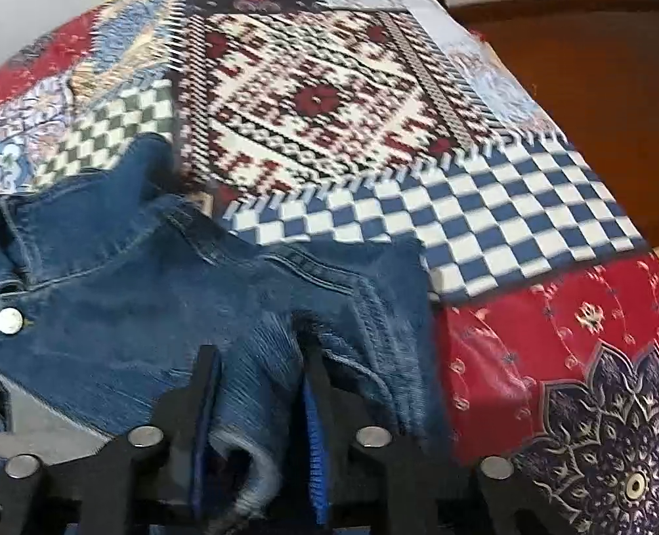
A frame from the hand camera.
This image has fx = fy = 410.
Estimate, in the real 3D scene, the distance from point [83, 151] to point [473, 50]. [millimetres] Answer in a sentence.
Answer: The segment joining point [83, 151] and point [473, 50] has a length of 357 mm.
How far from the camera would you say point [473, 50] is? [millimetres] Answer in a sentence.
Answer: Point [473, 50] sits 315 mm from the camera.
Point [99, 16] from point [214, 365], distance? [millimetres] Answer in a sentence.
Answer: The 3D distance between point [99, 16] and point [214, 365] comes to 559 mm.
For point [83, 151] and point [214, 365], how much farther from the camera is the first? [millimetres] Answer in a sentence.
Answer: The range offset of point [83, 151] beyond point [214, 365] is 186 mm.
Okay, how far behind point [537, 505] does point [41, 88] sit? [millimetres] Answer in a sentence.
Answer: Measured from the camera, point [41, 88] sits behind point [537, 505] by 321 mm.
